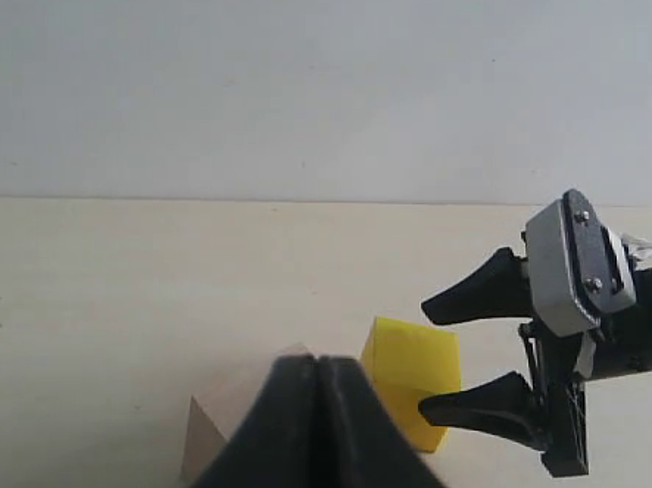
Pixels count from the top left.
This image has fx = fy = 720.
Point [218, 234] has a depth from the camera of 64.4 cm.
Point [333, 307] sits 60.3 cm from the camera.
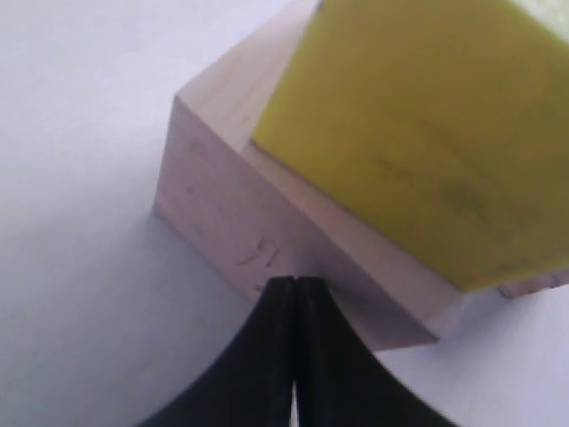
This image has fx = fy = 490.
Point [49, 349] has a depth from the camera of 15.0 cm.
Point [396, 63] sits 7.0 cm from the camera.
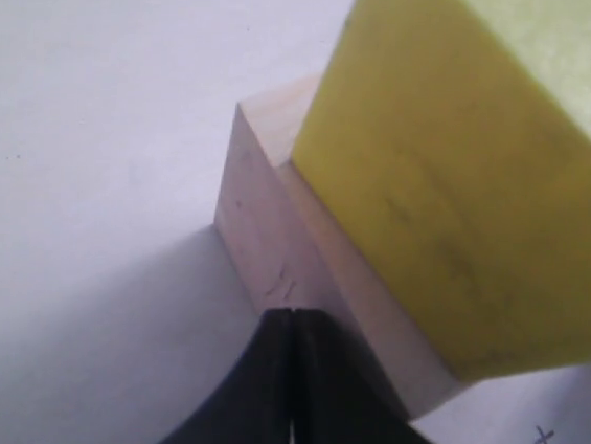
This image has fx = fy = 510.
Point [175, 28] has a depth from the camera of 21.7 cm.
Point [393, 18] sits 6.6 cm from the camera.
